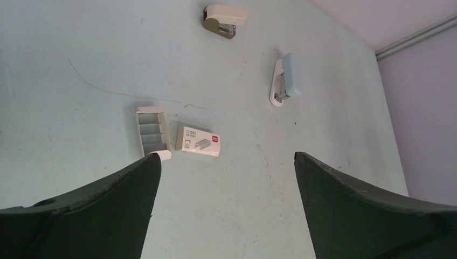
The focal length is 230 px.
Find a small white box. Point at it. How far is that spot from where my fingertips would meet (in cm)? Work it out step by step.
Where the fingertips would meet: pixel (227, 158), depth ~ 14.9 cm
Small white box: pixel (197, 141), depth ~ 29.3 cm
Forward = object depth - fingertip depth = 29.3 - 14.9 = 14.4 cm
Right of the fingertips ~ -3.9 cm
Down from the fingertips ~ -0.4 cm
Total distance = sqrt(forward**2 + right**2 + down**2) = sqrt(14.4**2 + (-3.9)**2 + (-0.4)**2) = 14.9 cm
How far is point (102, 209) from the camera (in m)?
0.081
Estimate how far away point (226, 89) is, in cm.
36.8
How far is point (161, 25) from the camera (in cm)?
32.7
